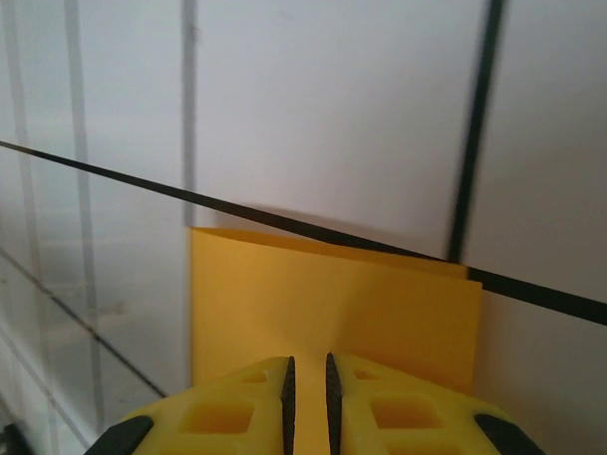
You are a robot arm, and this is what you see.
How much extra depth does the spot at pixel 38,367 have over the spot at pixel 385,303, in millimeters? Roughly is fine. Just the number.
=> 243
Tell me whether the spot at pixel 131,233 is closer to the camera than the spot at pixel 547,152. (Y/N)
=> N.
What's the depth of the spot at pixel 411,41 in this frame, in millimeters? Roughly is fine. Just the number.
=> 85
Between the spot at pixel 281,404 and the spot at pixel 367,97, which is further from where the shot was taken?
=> spot at pixel 367,97
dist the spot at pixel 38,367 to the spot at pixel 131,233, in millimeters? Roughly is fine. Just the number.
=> 241
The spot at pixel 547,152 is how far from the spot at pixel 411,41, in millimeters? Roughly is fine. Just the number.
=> 37
